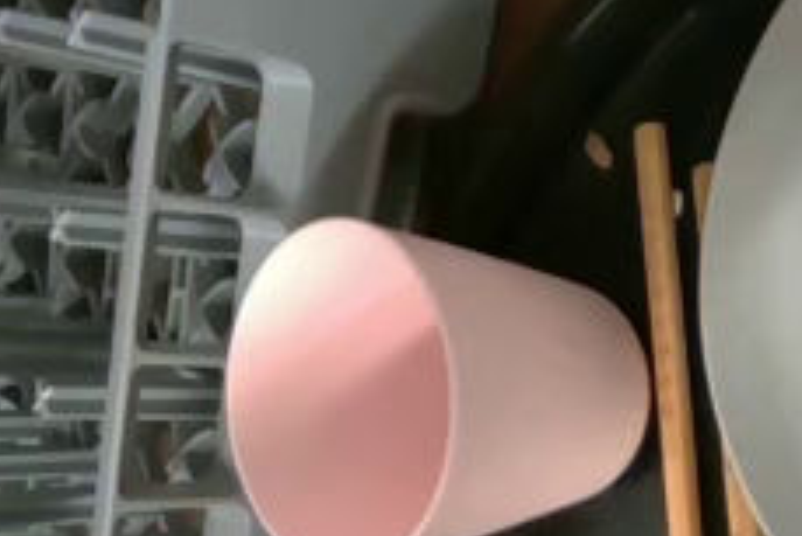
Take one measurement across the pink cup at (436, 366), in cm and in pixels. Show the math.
Actual size ≈ 9.7 cm
Endpoints: (229, 436), (611, 308)
Size in pixels = sqrt((611 - 229)^2 + (436 - 308)^2) = 403 px
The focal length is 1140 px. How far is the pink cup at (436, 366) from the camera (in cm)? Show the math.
Distance = focal length * actual size / size in pixels = 1140 * 9.7 / 403 = 27.4 cm
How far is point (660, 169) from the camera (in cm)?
27.9
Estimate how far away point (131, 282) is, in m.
0.282
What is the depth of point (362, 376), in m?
0.281
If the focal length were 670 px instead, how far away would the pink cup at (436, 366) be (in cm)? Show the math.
Distance = focal length * actual size / size in pixels = 670 * 9.7 / 403 = 16.1 cm
